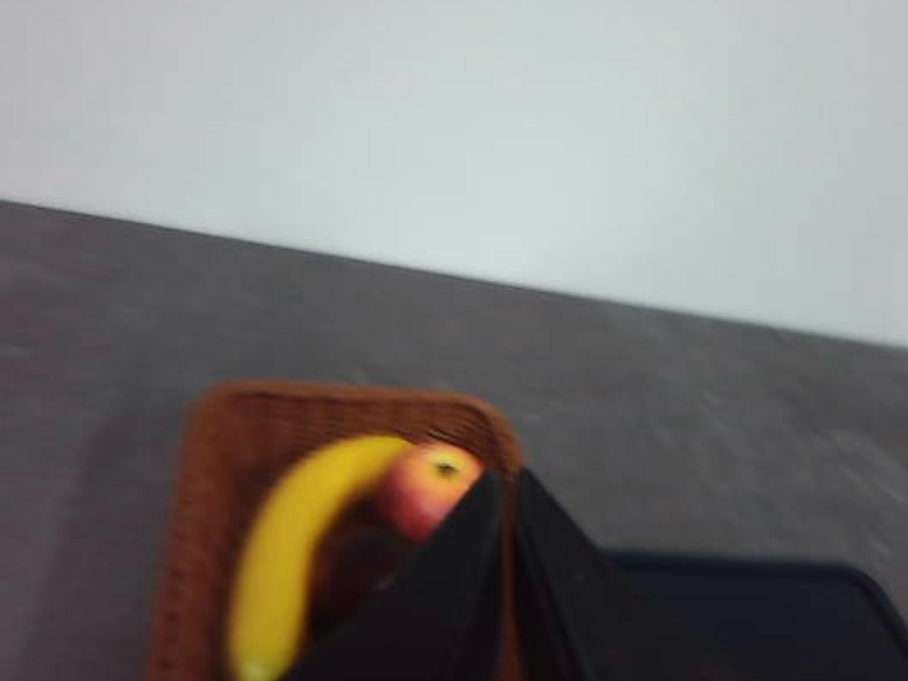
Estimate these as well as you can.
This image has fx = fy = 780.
**A puck slides from the banana located at (x=287, y=554) horizontally toward the right border of the image. Will it go over the image's central vertical line?**
Yes.

**Would packing the banana located at (x=287, y=554) away shrink the tally of items right of the gripper in the camera's view?**
No.

